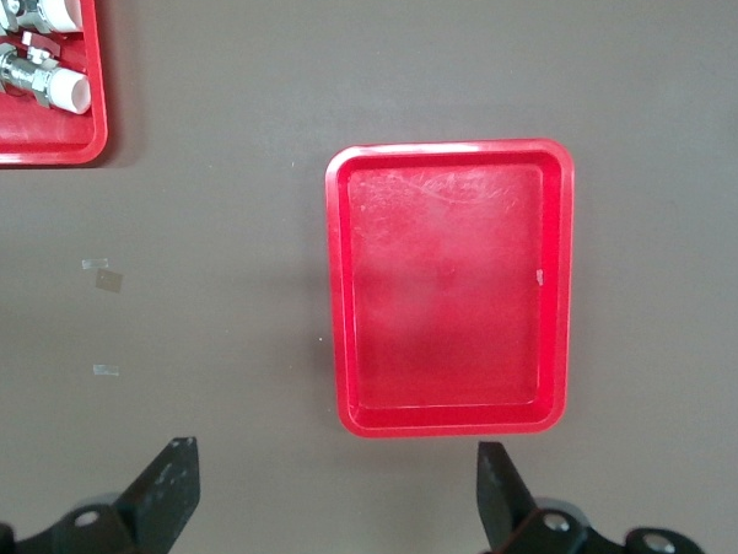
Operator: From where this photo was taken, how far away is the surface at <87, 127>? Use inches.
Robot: 20.7 in
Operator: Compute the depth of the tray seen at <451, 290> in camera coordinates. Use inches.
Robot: 21.7 in
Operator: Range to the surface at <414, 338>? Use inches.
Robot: 22.2 in
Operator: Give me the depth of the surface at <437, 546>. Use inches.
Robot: 24.1 in
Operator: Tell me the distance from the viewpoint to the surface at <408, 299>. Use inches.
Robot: 21.9 in
